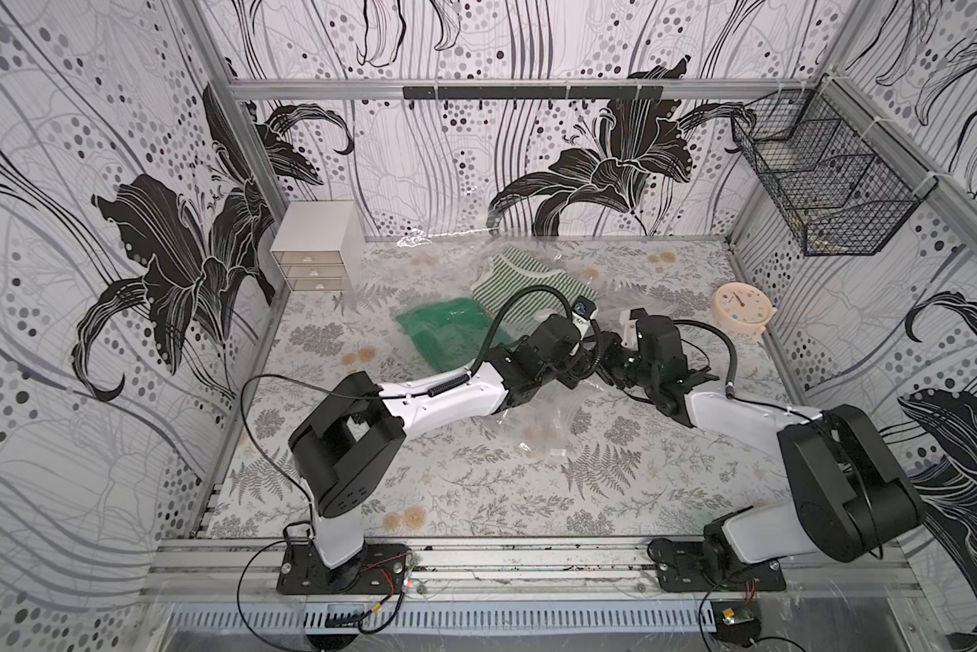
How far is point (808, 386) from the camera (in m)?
0.995
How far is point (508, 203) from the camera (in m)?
1.191
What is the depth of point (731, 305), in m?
1.064
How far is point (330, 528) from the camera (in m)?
0.558
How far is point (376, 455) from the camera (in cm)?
45.7
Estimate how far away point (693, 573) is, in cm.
74.1
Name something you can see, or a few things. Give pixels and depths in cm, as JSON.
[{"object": "white three-drawer organizer", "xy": [317, 245], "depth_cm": 102.5}, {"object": "pink round clock", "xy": [739, 308], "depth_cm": 105.8}]
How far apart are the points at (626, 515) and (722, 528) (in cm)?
18.9
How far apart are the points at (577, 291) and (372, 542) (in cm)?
66.5
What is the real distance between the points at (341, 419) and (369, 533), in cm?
38.4
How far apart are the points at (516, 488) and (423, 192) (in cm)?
71.4
